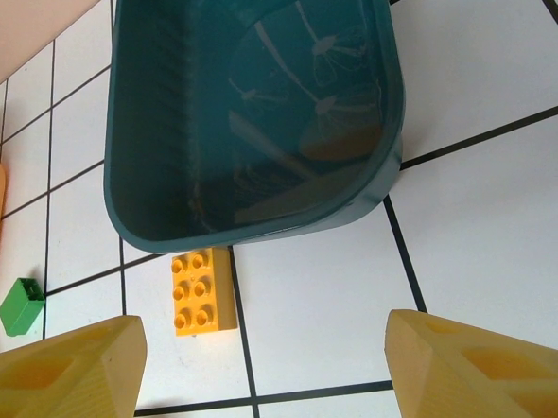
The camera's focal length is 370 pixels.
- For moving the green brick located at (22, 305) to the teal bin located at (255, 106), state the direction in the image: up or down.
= up
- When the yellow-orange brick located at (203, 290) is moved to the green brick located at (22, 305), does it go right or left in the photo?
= left
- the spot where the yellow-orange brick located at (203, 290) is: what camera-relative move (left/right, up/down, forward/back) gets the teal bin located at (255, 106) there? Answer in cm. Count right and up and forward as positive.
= [-3.0, -11.4, -3.7]
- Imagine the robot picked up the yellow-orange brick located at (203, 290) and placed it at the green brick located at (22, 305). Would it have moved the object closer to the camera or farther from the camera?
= farther
